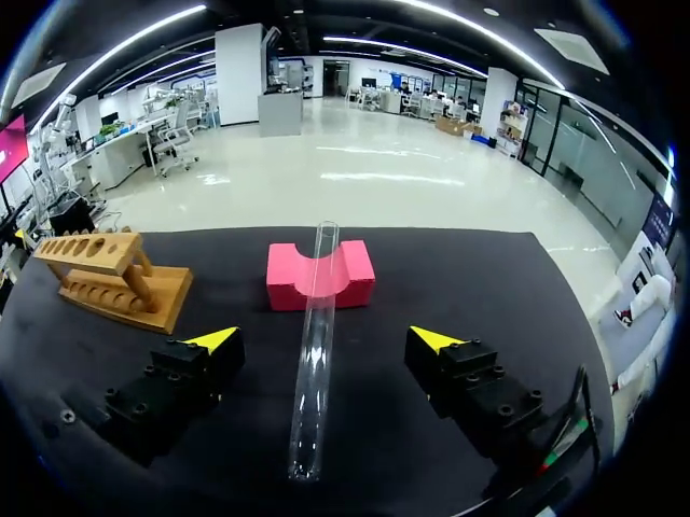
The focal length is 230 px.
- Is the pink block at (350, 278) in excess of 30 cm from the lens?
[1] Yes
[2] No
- [2] No
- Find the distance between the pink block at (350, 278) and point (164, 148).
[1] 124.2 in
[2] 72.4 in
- [1] 124.2 in
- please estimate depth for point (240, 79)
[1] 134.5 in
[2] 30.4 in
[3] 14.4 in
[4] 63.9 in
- [1] 134.5 in
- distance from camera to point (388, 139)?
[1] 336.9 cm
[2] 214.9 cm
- [1] 336.9 cm
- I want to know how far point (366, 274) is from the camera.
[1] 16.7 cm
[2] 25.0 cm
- [1] 16.7 cm
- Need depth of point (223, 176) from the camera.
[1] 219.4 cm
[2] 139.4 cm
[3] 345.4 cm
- [1] 219.4 cm
